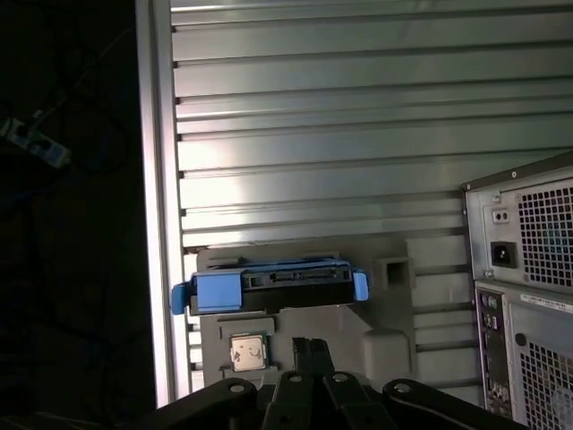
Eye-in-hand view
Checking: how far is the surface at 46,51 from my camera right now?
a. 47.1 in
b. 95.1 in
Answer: a
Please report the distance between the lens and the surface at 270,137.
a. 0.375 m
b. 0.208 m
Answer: a
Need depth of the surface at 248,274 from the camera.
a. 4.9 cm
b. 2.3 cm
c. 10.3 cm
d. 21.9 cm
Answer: d
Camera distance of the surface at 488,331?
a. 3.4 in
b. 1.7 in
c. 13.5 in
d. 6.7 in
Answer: c
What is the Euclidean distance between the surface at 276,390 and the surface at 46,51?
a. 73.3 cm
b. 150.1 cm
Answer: b
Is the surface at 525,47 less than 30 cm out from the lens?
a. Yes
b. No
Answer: b
